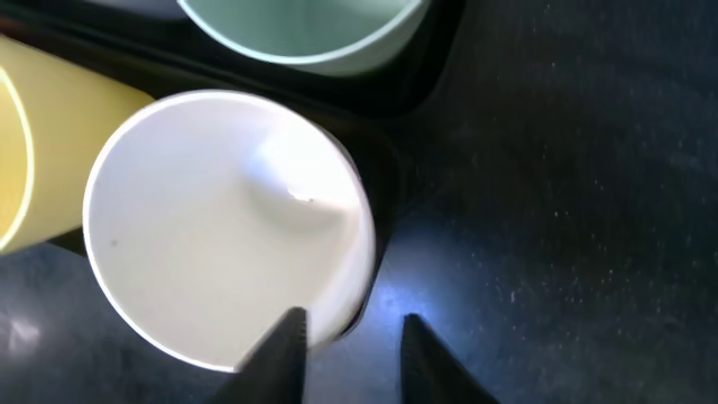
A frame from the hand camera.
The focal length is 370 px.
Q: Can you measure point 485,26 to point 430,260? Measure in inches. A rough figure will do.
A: approximately 4 in
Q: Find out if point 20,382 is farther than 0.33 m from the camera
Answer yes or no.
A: no
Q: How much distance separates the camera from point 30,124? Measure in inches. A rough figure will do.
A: approximately 4 in
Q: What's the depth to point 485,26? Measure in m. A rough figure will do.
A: approximately 0.15 m
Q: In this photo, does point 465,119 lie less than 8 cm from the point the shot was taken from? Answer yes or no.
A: no
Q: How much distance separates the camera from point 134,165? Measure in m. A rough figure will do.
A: approximately 0.10 m
